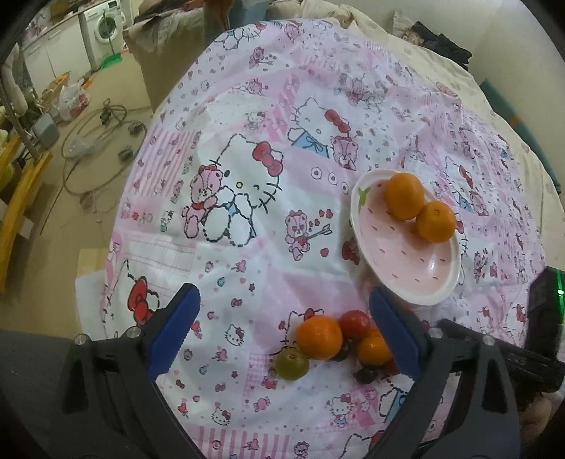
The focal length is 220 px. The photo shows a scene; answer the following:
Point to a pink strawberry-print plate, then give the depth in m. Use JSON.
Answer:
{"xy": [420, 278], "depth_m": 0.239}

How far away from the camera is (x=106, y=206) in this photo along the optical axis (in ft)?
2.23

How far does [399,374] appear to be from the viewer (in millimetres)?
180

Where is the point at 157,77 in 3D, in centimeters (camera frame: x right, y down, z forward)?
(-45.1, -53.3, 54.1)

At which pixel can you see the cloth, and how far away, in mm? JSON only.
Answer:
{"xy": [247, 177], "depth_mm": 230}

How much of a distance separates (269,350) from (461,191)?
1.446ft

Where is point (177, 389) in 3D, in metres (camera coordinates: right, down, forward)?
(-0.093, 0.142, 0.133)

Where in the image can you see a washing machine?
[106, 25]

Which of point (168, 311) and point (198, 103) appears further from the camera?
point (198, 103)

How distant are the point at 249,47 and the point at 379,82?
0.30 m

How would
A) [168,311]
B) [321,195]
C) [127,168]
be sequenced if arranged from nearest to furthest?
[168,311] < [321,195] < [127,168]

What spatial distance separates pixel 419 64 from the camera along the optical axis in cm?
67.7

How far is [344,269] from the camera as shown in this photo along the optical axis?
0.726ft

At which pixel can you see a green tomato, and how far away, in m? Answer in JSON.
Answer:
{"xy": [291, 365], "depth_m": 0.153}

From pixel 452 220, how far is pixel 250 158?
0.916 ft

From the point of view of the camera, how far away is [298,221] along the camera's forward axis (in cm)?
23.0

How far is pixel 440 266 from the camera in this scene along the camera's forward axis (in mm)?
249

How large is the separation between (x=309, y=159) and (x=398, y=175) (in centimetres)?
12.2

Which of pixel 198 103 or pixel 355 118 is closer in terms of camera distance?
pixel 198 103

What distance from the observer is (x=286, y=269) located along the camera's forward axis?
0.21m

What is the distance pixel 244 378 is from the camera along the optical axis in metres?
0.15
